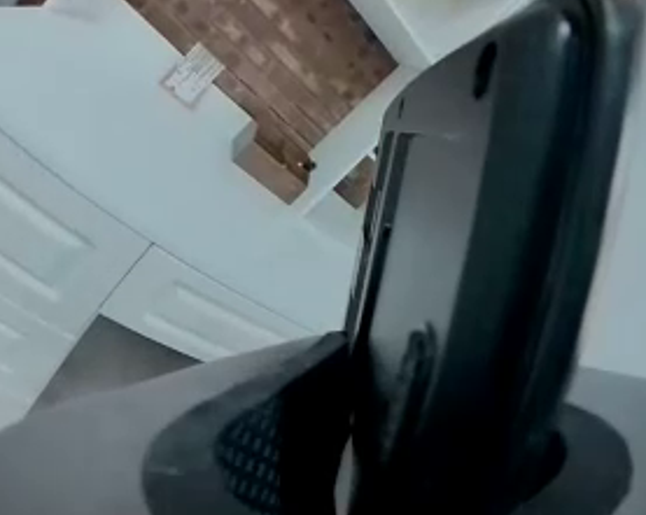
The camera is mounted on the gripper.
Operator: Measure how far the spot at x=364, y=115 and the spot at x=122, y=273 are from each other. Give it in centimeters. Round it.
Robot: 73 centimeters
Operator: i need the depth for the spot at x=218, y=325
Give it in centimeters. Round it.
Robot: 54 centimeters
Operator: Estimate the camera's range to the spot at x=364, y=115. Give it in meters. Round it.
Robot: 0.92 meters
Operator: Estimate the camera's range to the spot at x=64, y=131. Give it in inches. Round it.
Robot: 15 inches
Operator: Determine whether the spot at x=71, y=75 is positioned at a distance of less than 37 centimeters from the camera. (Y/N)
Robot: N
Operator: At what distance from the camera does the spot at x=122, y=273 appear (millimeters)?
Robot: 449 millimeters
